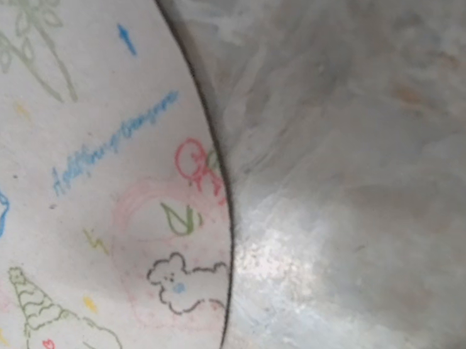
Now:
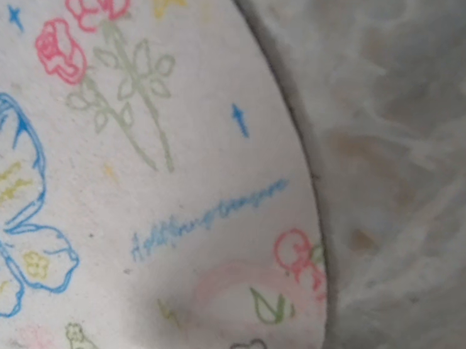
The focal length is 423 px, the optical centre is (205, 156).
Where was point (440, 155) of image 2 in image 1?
[243, 30]
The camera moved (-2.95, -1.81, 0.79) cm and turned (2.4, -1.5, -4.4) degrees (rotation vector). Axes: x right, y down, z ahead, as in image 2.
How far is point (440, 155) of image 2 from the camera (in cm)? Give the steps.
Same point in image 1: (243, 30)
Lens distortion: small, but non-square pixels can throw off triangulation
Estimated depth ≈ 7.2 cm
